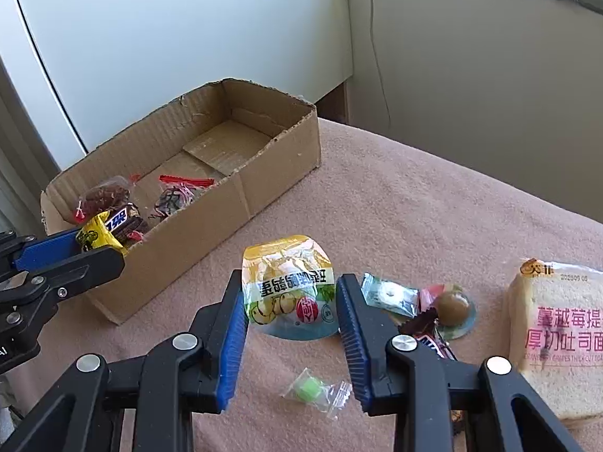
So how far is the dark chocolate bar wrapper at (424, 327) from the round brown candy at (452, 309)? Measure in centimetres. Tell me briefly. Close to 2.3 cm.
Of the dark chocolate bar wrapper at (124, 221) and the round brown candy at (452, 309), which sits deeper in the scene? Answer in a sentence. It's the dark chocolate bar wrapper.
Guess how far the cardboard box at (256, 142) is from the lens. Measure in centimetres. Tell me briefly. Looks like 36.6 cm.
